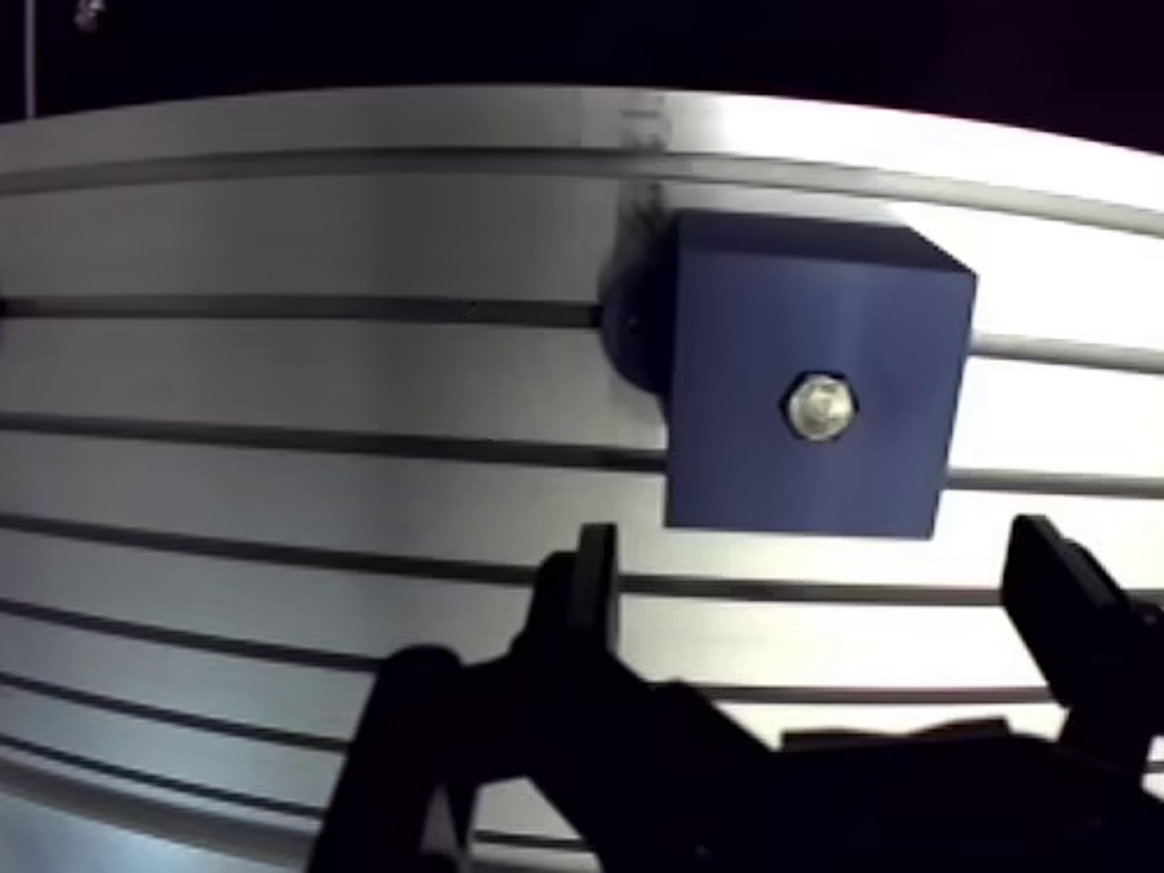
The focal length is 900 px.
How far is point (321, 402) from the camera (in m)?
0.299
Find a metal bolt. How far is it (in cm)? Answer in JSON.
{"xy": [818, 405], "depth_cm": 21.8}
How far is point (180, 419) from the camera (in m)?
0.302
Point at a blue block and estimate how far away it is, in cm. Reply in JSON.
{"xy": [830, 298], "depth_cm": 20.9}
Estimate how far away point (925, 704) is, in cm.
35.0
